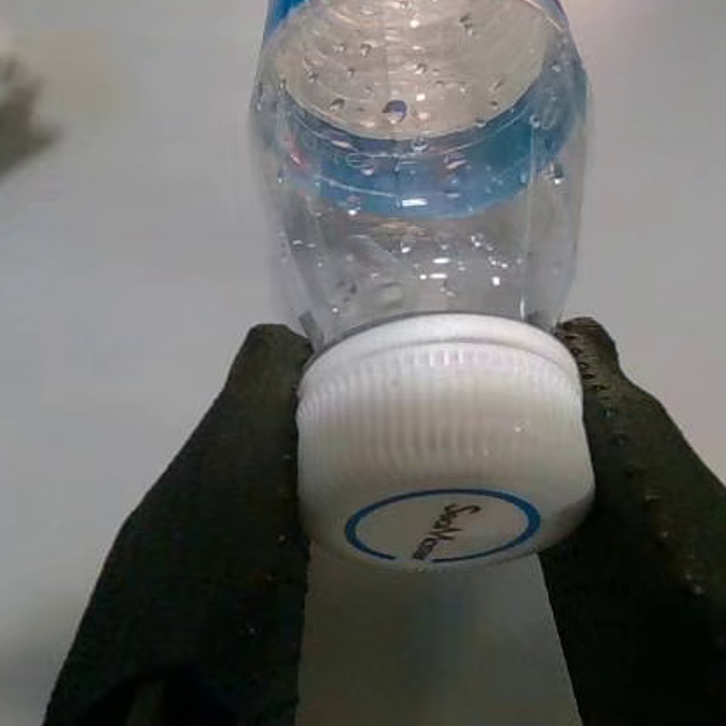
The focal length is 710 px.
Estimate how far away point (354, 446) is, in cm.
6.8
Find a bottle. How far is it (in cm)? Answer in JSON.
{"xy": [418, 107], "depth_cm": 9.3}
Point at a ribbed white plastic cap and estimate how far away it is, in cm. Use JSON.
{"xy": [446, 457], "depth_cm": 6.5}
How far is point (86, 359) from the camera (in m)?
0.12
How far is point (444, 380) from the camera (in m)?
0.07
